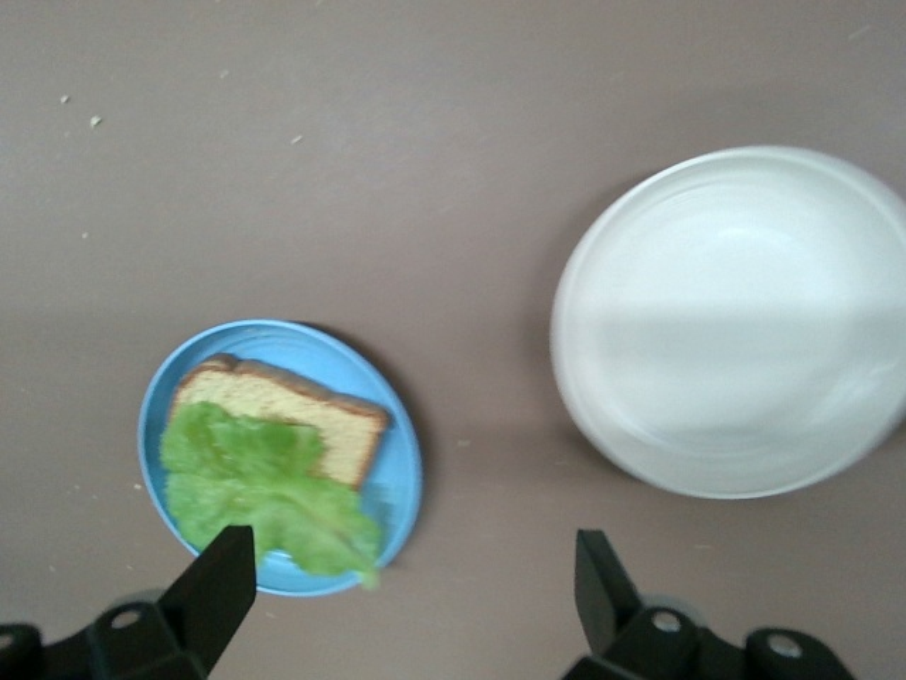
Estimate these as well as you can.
(1) Going by the picture, should the bread at [306, 411] be shifted right or left to make it less off-centre?
Options: right | left
Solution: right
(2) Where should a robot be, left or right of the lettuce at [256, 488], to push it away from the side edge of the picture it's nearest?
Options: right | left
Solution: left
